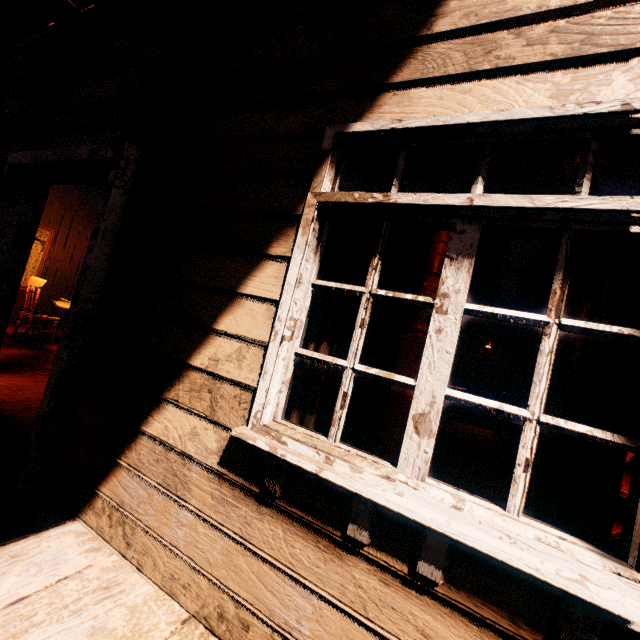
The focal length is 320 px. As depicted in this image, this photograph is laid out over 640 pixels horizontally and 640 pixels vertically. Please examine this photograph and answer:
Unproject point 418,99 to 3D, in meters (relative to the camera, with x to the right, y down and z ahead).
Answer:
(0.43, -0.96, 1.40)

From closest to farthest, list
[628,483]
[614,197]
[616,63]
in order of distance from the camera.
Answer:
[614,197]
[616,63]
[628,483]

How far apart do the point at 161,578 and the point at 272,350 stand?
4.10 ft

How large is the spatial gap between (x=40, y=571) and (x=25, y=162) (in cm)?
301

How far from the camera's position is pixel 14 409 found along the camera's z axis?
311 cm

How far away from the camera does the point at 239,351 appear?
1.58 m

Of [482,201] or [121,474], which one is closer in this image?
[482,201]

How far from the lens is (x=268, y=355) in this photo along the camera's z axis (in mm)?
1453

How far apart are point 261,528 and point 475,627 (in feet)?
2.73

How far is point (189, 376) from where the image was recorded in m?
1.70

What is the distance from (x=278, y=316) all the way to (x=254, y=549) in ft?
3.29

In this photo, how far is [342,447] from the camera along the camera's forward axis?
1.32m

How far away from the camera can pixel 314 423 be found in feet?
5.08

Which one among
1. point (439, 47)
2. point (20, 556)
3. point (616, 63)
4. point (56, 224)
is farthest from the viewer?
point (56, 224)

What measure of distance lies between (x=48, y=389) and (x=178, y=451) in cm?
108

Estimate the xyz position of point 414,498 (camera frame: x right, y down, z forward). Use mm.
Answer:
(327, 618, 1107)

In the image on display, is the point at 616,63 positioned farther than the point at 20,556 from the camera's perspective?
No

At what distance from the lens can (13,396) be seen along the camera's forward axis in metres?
3.41

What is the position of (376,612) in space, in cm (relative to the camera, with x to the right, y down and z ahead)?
(20, 104, 113)

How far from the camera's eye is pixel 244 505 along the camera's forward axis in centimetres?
143

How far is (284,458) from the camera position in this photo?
1274 millimetres

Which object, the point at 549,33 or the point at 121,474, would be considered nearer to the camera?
the point at 549,33

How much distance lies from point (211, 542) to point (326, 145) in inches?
75.8
